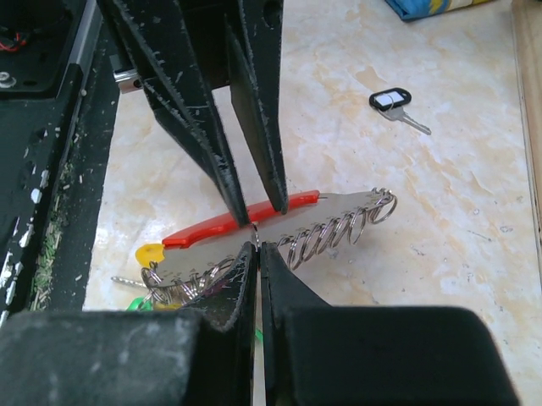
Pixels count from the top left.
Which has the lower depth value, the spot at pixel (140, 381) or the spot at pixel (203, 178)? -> Should be the spot at pixel (140, 381).
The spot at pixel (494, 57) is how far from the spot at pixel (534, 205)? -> Straight line: 0.206m.
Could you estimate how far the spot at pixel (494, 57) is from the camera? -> It's about 0.379m away.
